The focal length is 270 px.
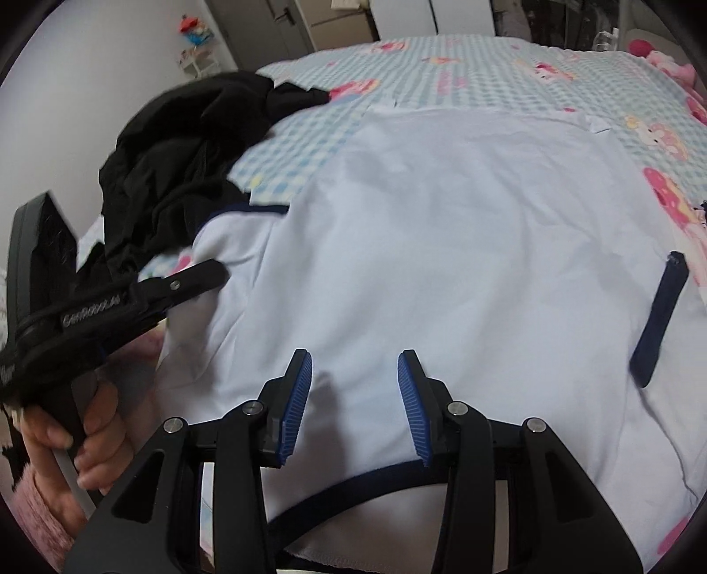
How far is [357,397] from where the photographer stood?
0.410ft

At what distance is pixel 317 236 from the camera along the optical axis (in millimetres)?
175

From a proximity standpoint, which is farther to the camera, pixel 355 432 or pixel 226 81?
pixel 226 81

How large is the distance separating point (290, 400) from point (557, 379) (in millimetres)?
121

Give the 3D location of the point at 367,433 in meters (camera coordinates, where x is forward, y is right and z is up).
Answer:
(0.115, 0.007, -0.069)

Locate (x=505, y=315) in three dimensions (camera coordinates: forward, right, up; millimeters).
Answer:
(124, 79, -15)

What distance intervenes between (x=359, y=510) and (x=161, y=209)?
35.7 centimetres

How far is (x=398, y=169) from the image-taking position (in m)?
0.217

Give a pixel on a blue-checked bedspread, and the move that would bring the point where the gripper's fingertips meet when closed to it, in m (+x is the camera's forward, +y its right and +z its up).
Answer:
(486, 75), offset (0.262, 0.285, 0.488)

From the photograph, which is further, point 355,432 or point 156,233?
point 156,233

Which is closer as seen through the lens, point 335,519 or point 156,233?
point 335,519

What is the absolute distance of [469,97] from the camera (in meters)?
0.341

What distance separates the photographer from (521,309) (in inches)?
4.85

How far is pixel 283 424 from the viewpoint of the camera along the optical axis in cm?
7.2

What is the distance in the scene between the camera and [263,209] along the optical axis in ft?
0.629

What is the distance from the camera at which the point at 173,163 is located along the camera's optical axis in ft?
1.090

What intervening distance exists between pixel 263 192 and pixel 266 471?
0.834ft

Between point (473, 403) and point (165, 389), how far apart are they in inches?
7.44
